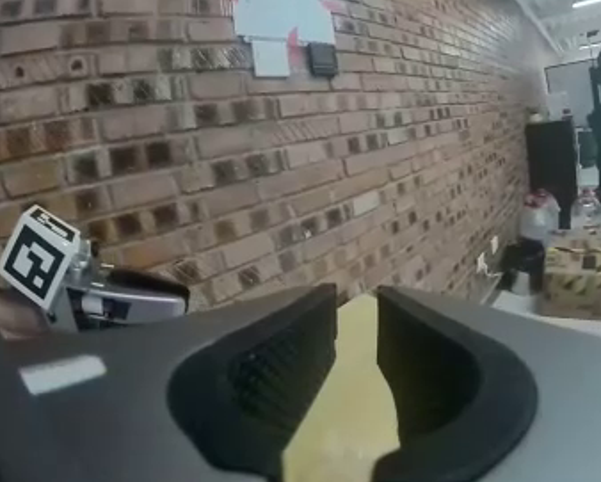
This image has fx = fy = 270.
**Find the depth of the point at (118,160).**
About 44.9 centimeters

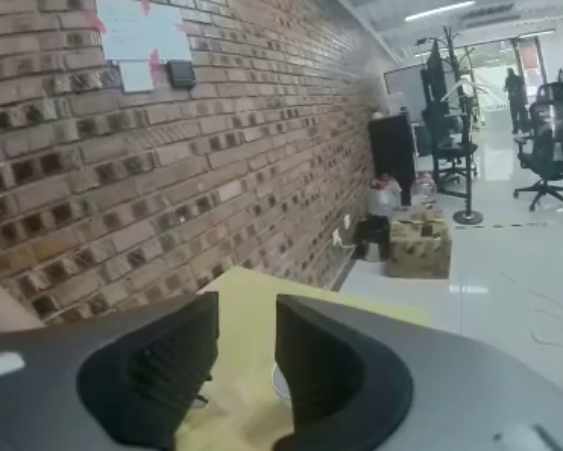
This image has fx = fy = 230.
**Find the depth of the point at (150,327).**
About 7.5 centimeters

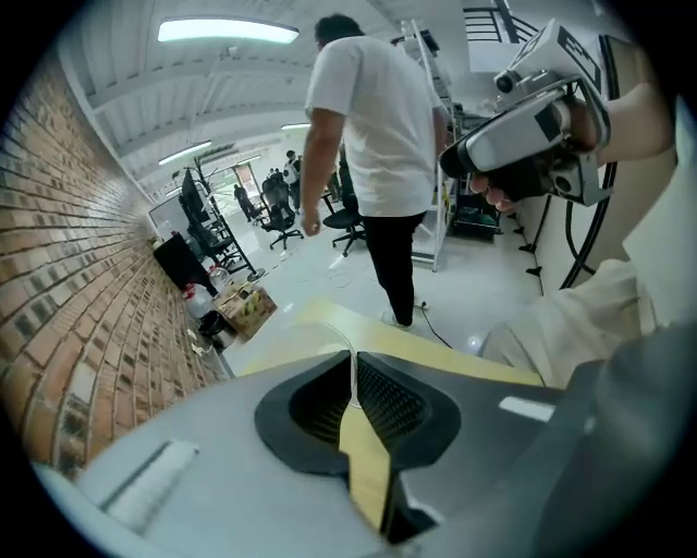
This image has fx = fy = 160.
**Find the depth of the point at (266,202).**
About 222.6 centimeters

